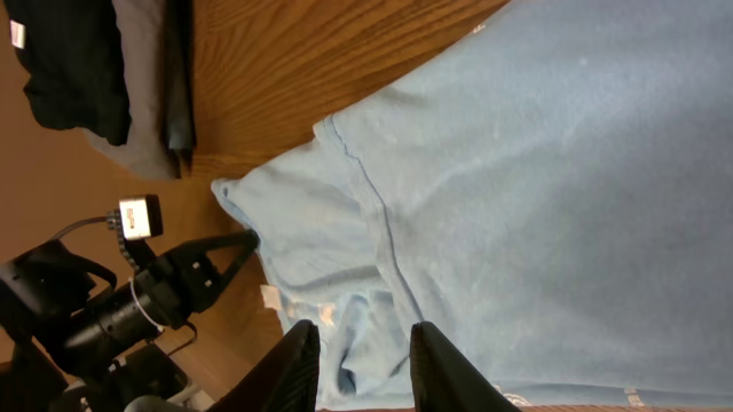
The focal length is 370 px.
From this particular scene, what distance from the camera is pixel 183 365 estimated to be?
2.338 ft

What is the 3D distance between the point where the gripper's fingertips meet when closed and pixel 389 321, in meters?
0.198

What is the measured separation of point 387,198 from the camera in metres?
0.260

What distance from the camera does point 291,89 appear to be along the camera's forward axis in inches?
12.43

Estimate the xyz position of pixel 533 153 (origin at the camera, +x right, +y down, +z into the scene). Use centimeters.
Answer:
(8.8, -2.6, 19.3)

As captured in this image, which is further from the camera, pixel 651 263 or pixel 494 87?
pixel 494 87

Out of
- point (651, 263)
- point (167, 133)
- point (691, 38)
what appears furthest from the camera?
point (167, 133)

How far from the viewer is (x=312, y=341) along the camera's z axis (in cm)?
8.7

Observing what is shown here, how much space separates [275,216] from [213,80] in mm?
175

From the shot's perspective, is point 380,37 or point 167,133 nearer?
point 380,37

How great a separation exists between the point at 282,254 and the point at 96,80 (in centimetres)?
29.1

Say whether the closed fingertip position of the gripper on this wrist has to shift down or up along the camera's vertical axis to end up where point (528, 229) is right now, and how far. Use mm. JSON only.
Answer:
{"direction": "up", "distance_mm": 21}

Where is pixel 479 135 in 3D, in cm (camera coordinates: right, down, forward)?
(6.6, -3.9, 21.0)

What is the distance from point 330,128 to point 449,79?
9.5cm

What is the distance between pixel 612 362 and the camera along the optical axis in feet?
0.613

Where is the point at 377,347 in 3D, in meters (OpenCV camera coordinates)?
(0.011, 0.114, 0.296)

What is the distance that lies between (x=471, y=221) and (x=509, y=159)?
4.4cm

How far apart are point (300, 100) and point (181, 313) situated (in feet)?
0.725

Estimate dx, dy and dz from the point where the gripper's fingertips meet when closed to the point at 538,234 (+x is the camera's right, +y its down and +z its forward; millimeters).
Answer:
(95, -19, 105)

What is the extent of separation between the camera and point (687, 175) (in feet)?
0.501

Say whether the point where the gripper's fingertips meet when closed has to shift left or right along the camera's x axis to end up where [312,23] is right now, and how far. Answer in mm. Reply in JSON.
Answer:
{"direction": "left", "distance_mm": 39}

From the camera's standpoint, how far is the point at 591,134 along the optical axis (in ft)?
0.568

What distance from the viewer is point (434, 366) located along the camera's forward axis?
68 millimetres

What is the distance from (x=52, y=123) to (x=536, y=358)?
2.027ft

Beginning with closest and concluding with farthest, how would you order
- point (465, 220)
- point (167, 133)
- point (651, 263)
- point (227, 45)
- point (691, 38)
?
point (691, 38), point (651, 263), point (465, 220), point (227, 45), point (167, 133)

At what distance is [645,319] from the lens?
17.3cm

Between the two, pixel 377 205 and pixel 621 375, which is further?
pixel 377 205
